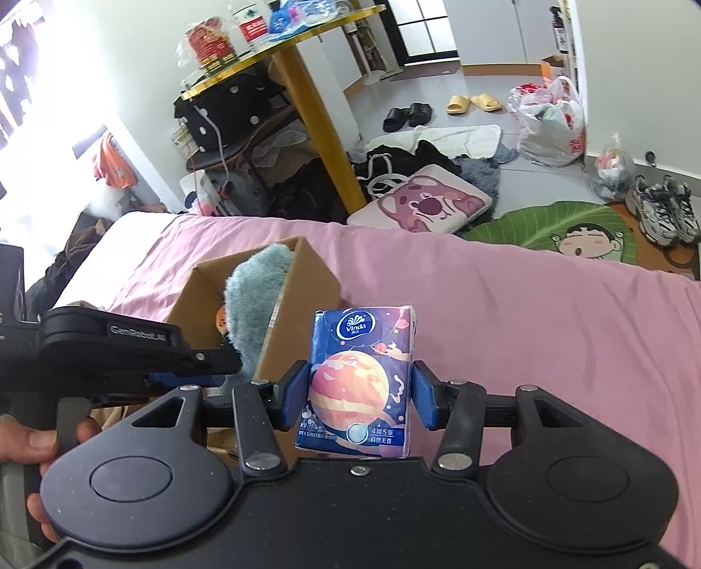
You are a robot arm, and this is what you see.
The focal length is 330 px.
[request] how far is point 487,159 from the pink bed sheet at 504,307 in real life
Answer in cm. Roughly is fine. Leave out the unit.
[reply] 108
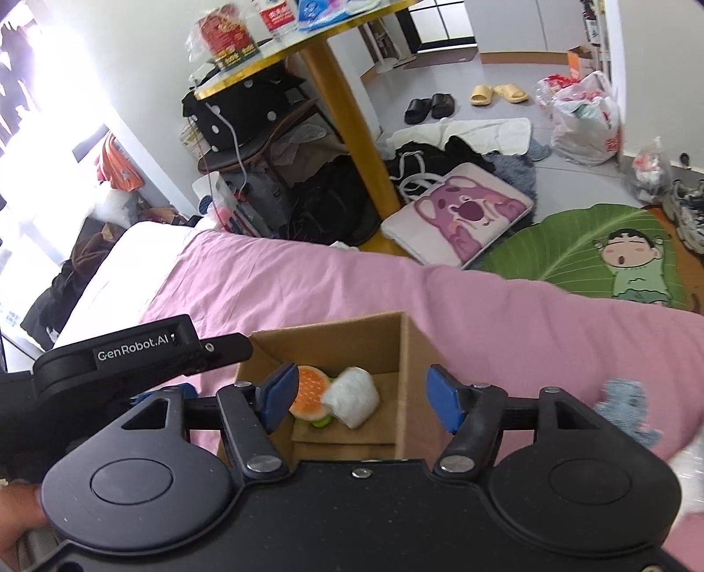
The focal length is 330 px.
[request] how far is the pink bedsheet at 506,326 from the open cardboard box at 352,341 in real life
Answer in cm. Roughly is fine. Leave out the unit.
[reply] 14
